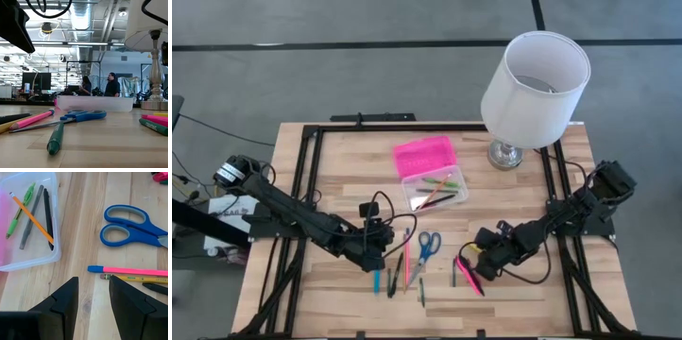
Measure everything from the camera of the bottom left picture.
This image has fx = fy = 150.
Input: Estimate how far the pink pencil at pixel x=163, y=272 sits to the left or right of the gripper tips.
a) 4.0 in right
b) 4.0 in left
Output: a)
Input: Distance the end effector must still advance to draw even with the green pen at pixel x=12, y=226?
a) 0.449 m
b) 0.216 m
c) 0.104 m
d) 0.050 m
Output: b)
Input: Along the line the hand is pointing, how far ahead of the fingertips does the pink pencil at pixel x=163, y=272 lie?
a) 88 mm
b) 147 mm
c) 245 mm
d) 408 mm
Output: a)
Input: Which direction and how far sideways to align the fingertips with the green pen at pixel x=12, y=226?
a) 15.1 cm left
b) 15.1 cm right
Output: a)
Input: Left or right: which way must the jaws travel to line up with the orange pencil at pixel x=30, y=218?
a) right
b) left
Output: b)
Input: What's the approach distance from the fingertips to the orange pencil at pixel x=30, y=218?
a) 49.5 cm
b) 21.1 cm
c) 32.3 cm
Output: b)
